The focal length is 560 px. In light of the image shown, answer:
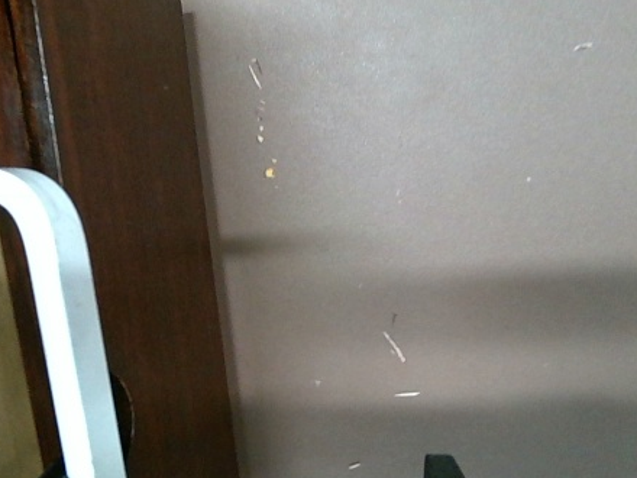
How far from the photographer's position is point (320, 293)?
0.873 feet

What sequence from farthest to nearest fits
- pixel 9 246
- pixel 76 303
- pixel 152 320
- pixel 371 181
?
pixel 371 181
pixel 152 320
pixel 9 246
pixel 76 303

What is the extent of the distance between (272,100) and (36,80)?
0.12m

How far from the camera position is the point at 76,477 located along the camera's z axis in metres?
0.12

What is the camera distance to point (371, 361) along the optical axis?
0.27 meters

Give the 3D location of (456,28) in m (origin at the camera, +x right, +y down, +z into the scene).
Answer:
(0.057, -0.087, 0.236)

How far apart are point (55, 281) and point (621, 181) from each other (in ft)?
0.70

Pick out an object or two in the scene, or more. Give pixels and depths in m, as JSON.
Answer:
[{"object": "handle", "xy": [67, 335], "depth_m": 0.120}]

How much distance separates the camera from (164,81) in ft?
0.78

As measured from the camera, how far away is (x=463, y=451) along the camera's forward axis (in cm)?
26.1

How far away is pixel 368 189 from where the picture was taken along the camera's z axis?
0.833ft

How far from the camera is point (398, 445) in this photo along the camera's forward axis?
0.27 meters

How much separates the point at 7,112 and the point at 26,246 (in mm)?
58

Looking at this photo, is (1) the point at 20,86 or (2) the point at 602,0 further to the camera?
(2) the point at 602,0

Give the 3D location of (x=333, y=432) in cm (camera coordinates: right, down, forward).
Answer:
(0.7, 9.6, 27.5)

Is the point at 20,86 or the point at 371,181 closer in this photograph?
the point at 20,86

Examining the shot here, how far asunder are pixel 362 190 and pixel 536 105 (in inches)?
3.13

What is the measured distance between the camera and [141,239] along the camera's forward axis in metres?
0.21
